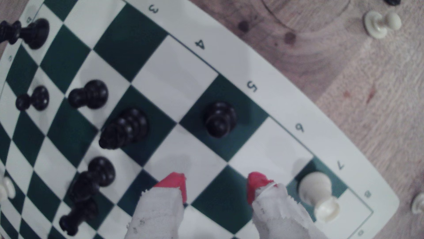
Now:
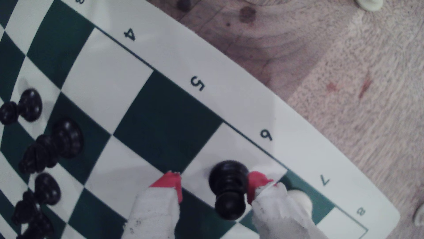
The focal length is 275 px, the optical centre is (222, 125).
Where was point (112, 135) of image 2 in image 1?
[178, 123]
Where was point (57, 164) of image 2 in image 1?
[118, 148]
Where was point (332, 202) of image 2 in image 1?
[346, 184]
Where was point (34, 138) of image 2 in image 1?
[95, 124]
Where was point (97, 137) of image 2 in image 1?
[163, 124]
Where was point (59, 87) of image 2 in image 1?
[130, 81]
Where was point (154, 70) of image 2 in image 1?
[218, 74]
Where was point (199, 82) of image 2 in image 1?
[253, 86]
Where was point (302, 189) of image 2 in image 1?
[324, 171]
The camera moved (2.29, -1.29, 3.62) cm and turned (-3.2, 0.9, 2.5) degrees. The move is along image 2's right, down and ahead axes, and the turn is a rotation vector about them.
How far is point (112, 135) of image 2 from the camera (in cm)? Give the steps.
In image 1: (178, 123)
Lens distortion: too large to triangulate
Estimated depth ≈ 11.6 cm
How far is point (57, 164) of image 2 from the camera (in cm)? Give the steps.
In image 1: (118, 148)
Lens distortion: too large to triangulate
Estimated depth ≈ 12.1 cm
